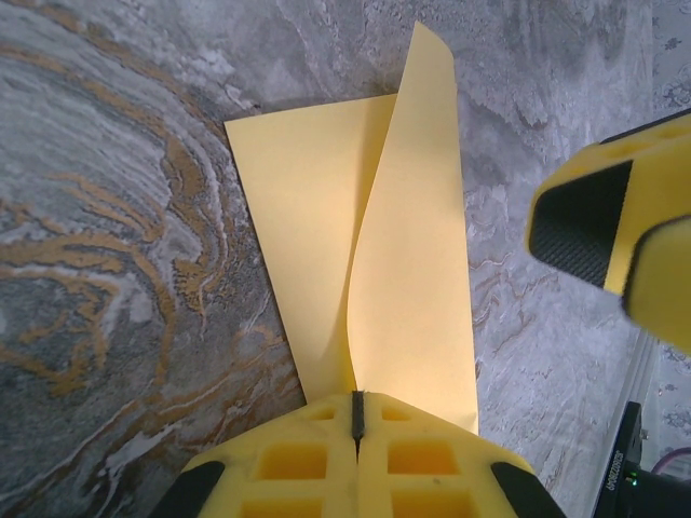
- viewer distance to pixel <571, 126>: 23.3 cm
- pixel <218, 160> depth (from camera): 7.4 cm
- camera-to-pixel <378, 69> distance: 10.5 cm
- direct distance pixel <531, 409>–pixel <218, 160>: 19.1 cm
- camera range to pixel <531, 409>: 20.2 cm
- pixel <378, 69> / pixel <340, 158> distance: 2.8 cm
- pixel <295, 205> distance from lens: 8.6 cm
